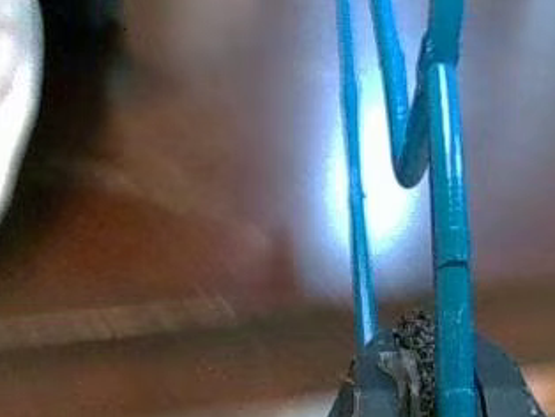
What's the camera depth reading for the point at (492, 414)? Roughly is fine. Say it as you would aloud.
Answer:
eight centimetres
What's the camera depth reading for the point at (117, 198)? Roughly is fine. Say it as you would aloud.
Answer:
twenty-seven centimetres
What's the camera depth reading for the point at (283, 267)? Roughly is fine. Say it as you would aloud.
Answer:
twenty-four centimetres
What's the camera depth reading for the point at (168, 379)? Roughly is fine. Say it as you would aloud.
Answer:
twenty-four centimetres
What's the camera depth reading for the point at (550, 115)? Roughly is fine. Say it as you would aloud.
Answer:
thirty-four centimetres
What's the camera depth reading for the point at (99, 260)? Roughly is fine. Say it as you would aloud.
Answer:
twenty-four centimetres
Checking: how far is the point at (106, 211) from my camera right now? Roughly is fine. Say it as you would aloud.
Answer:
twenty-six centimetres
